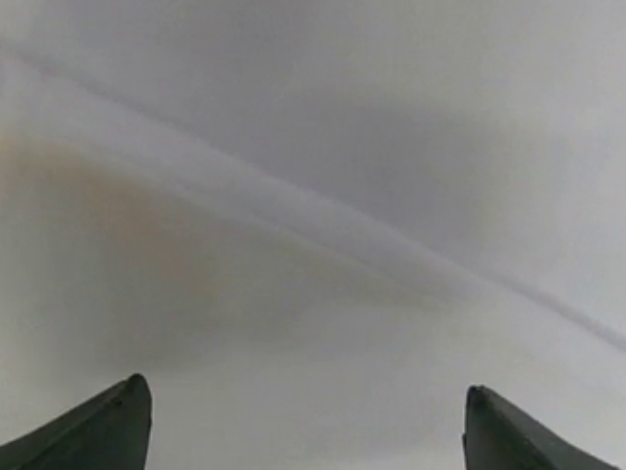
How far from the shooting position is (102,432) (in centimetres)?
11.9

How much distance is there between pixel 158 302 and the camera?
0.559 feet

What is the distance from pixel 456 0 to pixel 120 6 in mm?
72

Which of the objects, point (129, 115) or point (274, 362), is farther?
point (274, 362)

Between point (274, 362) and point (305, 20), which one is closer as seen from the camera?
point (305, 20)

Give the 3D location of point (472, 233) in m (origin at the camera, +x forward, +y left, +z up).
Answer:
(0.188, -0.042, 0.000)

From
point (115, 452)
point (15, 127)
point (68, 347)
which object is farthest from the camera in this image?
point (68, 347)

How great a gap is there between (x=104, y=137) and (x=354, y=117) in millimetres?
55

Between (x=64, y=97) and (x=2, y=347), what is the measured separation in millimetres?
60

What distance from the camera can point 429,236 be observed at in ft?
0.604

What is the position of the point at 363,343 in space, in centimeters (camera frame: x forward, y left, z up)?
(19.2, -1.4, -3.0)

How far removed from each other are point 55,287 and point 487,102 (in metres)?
0.110

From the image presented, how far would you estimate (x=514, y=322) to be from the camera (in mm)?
204

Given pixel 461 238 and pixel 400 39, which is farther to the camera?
pixel 461 238

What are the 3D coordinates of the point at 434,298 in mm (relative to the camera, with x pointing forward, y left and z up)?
(193, -33, -18)

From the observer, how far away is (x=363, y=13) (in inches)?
6.20

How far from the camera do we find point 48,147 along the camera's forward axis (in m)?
0.150

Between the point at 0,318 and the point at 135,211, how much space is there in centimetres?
4.0

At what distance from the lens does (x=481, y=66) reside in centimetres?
17.0

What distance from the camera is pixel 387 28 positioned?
160mm

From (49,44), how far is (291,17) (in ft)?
0.159

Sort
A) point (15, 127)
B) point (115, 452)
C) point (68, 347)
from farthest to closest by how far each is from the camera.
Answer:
point (68, 347) → point (15, 127) → point (115, 452)

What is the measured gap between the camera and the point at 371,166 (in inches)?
6.77
